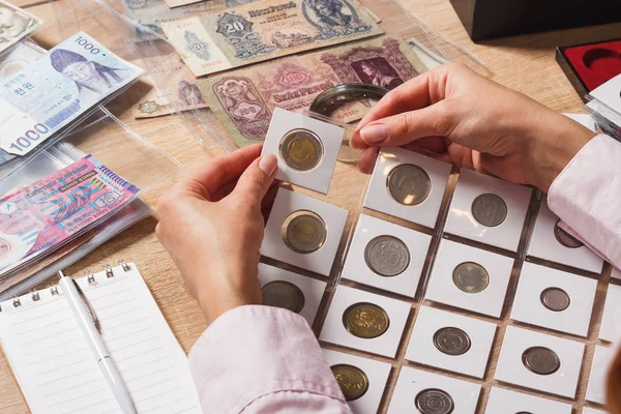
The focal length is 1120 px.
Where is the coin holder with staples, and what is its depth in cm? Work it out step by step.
Pixel: (386, 256)
Endpoints: (350, 245), (422, 266)
Apparent span = sqrt((422 - 350)^2 + (266 - 245)^2) = 75 px
Physical span ≈ 4.6 cm
Depth = focal length * physical span / apparent span = 1120 * 4.6 / 75 = 68.7 cm
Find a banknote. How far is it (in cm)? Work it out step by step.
Pixel: (304, 84)
Endpoints: (209, 107), (416, 55)
Apparent span = sqrt((416 - 209)^2 + (107 - 55)^2) = 213 px
Physical span ≈ 15.7 cm
Depth = focal length * physical span / apparent span = 1120 * 15.7 / 213 = 82.6 cm
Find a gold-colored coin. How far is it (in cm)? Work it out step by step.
Pixel: (365, 320)
Endpoints: (343, 317), (389, 324)
Apparent span = sqrt((389 - 343)^2 + (324 - 317)^2) = 47 px
Physical span ≈ 2.8 cm
Depth = focal length * physical span / apparent span = 1120 * 2.8 / 47 = 66.7 cm
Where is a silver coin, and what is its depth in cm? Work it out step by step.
Pixel: (387, 256)
Endpoints: (364, 249), (409, 262)
Apparent span = sqrt((409 - 364)^2 + (262 - 249)^2) = 47 px
Physical span ≈ 2.8 cm
Depth = focal length * physical span / apparent span = 1120 * 2.8 / 47 = 66.7 cm
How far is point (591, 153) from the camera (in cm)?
70.2
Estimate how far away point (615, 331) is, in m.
0.688
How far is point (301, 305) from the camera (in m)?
0.671
